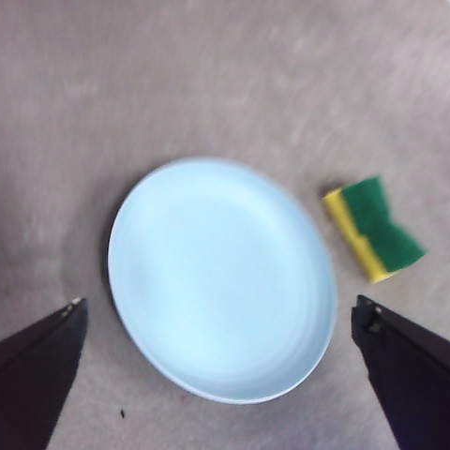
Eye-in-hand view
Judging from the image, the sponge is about 9.7 centimeters long.
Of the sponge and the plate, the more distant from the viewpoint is the sponge.
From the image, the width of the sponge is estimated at 5.2 centimeters.
